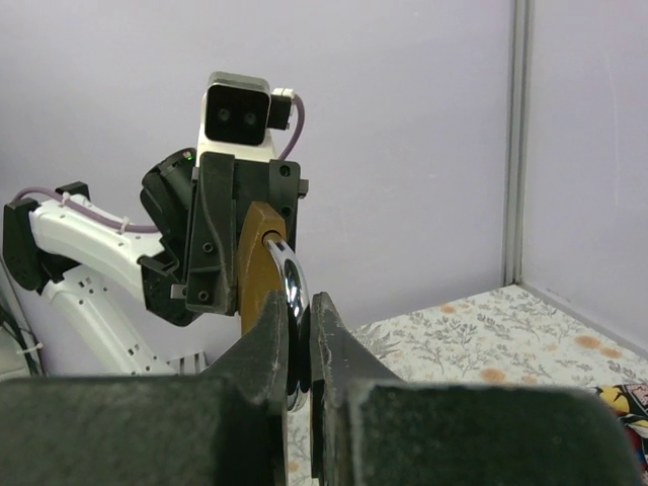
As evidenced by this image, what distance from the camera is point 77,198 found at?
0.477 metres

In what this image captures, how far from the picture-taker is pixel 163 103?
72.3cm

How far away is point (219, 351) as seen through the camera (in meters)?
0.900

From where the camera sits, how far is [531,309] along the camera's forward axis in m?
0.903

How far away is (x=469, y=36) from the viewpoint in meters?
0.843

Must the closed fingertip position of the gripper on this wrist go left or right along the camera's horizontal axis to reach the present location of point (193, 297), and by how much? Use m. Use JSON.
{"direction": "left", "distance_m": 0.071}

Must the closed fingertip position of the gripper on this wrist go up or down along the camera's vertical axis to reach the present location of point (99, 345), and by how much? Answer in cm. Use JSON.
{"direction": "down", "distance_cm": 10.4}

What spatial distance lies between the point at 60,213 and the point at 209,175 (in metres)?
0.281

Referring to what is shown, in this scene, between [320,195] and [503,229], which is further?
[503,229]

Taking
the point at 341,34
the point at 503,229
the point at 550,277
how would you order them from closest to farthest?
the point at 341,34, the point at 550,277, the point at 503,229

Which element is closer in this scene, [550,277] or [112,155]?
[112,155]

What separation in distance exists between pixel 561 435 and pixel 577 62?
911 mm

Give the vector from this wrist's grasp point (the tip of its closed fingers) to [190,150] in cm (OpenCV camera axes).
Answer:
(-10.2, -9.6, 20.7)

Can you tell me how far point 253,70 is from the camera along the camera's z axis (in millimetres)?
748

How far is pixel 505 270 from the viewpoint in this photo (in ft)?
3.436

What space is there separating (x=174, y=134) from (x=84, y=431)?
77.6 cm

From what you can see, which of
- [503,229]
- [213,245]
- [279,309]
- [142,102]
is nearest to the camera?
[279,309]

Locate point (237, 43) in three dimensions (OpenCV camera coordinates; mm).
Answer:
(-146, -334, 727)

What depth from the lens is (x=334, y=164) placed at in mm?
847

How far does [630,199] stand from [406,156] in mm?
384

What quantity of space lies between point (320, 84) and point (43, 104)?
45.8 cm

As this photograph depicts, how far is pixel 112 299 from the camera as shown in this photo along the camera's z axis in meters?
0.536

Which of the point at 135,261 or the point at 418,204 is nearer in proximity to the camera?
the point at 135,261

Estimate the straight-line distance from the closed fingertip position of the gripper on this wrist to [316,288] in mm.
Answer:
776

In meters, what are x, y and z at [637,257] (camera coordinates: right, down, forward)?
(0.521, 0.025, 0.745)

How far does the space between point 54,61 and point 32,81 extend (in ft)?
0.151

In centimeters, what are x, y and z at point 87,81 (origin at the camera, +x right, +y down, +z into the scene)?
(-37.7, -25.7, 67.8)
